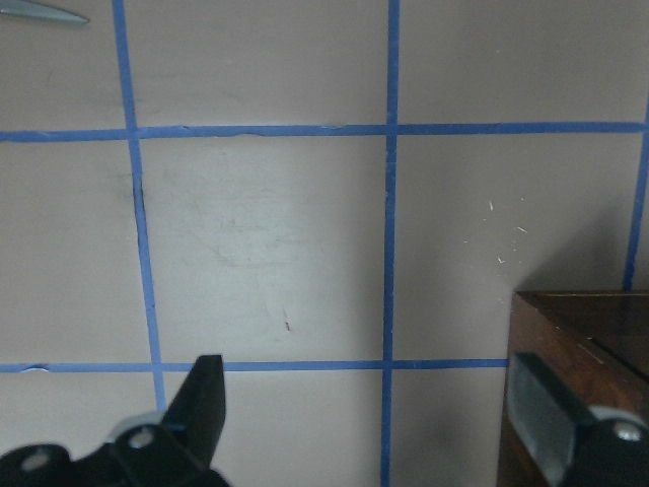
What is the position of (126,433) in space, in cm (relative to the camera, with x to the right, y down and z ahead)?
(-4.2, 3.9, 9.5)

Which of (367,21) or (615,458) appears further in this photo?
(367,21)

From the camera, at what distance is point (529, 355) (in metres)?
0.132

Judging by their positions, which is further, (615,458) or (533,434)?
(533,434)

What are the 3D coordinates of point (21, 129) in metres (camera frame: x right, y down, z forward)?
(-0.281, -0.102, 0.426)

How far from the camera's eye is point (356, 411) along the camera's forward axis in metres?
0.500

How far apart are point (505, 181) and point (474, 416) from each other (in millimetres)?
250

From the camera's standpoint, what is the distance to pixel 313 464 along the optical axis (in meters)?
0.515

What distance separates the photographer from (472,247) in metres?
0.459

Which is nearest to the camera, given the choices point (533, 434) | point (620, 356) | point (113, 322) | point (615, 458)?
point (615, 458)

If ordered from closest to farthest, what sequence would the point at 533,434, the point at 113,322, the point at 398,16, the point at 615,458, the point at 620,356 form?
1. the point at 615,458
2. the point at 533,434
3. the point at 620,356
4. the point at 398,16
5. the point at 113,322

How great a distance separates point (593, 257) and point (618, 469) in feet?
1.395

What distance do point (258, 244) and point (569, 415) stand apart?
373mm

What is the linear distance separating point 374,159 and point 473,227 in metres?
0.115

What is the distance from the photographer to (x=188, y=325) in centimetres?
47.3

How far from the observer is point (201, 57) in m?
0.416

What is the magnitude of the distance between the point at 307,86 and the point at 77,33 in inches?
8.01

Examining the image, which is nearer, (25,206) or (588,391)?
(588,391)

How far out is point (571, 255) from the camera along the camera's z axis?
463 millimetres

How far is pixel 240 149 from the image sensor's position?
43.4 cm

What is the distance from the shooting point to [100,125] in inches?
16.80

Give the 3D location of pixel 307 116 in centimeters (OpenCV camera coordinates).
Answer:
(-2.3, -11.4, 42.8)

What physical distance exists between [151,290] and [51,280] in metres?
0.097
